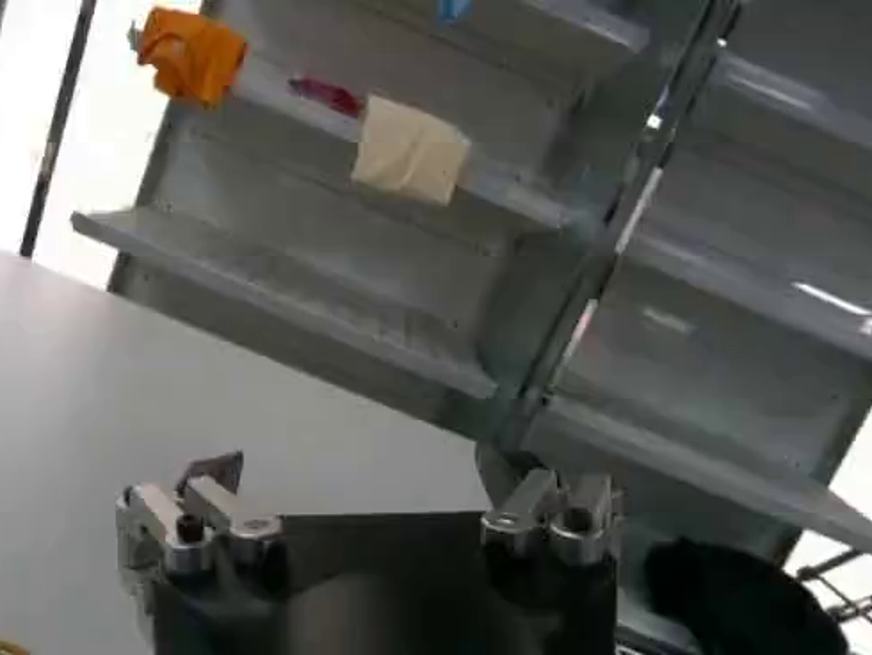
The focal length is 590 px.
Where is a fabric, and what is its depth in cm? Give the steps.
Position in the image: (194, 50)
Edges: (139, 42), (237, 70)
Apparent span = √((237 − 139)² + (70 − 42)²) = 102 px
Real span ≈ 18.7 cm
Distance = focal length × real span / apparent span = 590 × 18.7 / 102 = 108.2 cm
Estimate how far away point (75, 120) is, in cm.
170.8
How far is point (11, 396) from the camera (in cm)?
38.2
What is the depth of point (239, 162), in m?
1.470
